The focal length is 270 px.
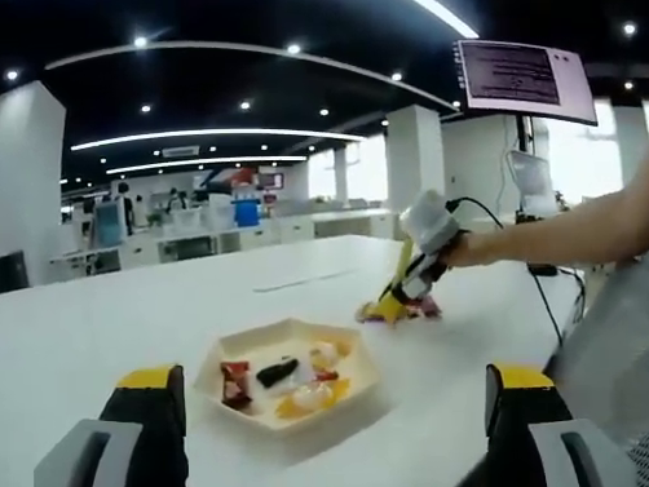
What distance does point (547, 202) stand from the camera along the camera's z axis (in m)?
0.833

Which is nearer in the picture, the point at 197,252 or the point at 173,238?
the point at 173,238

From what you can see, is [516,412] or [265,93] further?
[265,93]

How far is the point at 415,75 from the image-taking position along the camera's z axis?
10.317ft

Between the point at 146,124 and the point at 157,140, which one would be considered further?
the point at 157,140

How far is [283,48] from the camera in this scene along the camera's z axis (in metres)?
2.408

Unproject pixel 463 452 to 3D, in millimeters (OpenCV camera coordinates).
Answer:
(116, 177, 158)

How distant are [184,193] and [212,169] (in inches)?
35.76

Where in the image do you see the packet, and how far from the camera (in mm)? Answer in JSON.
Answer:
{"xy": [424, 310], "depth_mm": 451}

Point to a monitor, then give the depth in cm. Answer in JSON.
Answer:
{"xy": [524, 78], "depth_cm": 67.3}

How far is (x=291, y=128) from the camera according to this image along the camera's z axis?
17.338 ft

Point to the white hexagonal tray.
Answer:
(248, 416)

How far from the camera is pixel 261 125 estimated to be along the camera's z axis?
4.986 m

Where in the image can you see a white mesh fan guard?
[640, 388]

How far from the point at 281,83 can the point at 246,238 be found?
2.403 meters

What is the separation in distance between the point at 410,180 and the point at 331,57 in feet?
7.489

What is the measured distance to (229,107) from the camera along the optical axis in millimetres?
3937

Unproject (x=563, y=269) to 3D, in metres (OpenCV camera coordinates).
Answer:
(0.697, 0.072, 0.572)

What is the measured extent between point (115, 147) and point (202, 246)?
3.819m

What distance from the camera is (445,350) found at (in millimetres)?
329

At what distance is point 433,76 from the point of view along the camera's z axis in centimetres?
312.4
